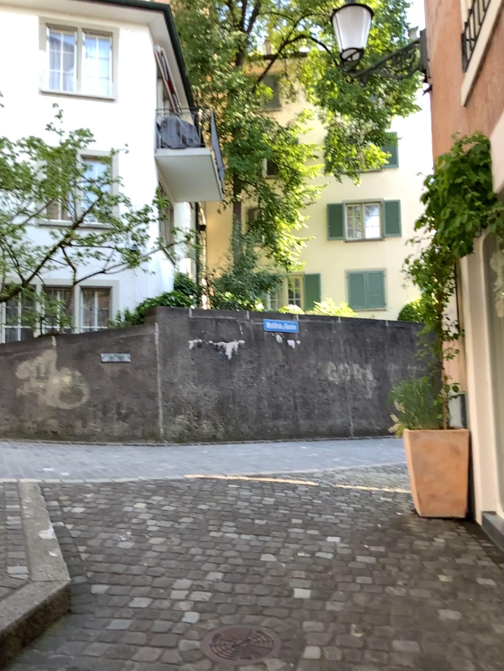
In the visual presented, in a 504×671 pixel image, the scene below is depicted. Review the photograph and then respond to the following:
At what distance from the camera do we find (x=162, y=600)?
2480mm

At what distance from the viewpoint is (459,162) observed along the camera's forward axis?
3.24 metres

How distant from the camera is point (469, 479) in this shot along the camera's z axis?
4016 millimetres

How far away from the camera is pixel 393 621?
2.26 meters

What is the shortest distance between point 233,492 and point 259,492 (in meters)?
0.21

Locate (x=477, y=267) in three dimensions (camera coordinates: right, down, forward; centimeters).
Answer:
(151, -45, 375)

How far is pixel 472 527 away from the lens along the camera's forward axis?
147 inches

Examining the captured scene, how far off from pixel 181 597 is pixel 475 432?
234 centimetres

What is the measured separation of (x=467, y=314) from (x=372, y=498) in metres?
1.60

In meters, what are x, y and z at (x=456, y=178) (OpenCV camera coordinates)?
(1.18, -0.90, 3.25)

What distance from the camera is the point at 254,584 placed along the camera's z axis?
2.63 metres

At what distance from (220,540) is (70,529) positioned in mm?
927

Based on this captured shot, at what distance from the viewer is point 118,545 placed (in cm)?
314

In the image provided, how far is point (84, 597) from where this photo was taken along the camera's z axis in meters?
2.52

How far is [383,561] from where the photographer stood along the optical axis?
9.66ft

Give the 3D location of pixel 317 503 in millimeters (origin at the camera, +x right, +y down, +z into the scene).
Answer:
(476, 1252, 4113)

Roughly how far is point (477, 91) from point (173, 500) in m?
3.31
